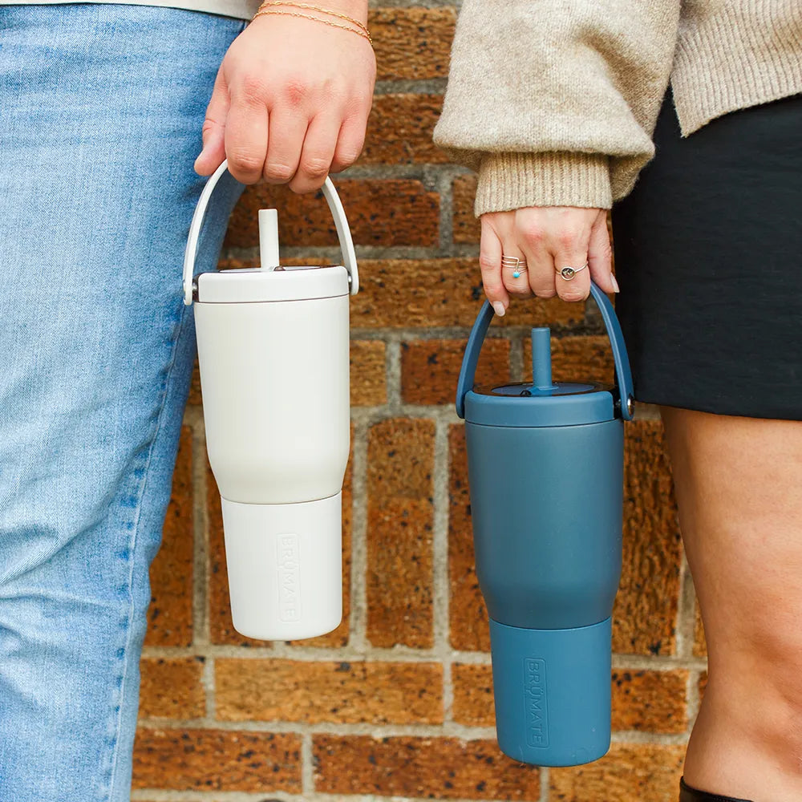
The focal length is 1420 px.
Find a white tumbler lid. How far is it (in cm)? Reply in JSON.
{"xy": [273, 284], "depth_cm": 86.9}
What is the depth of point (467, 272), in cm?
112.2
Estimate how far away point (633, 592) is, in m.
1.15
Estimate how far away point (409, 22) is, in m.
1.10
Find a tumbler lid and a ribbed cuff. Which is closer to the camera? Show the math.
Tumbler lid: at (541, 386), depth ≈ 94.4 cm
Ribbed cuff: at (542, 181), depth ≈ 85.3 cm
Compare the depths: 85.3 < 94.4
Closer to the camera: ribbed cuff
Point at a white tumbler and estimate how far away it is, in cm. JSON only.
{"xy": [277, 425], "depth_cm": 88.3}
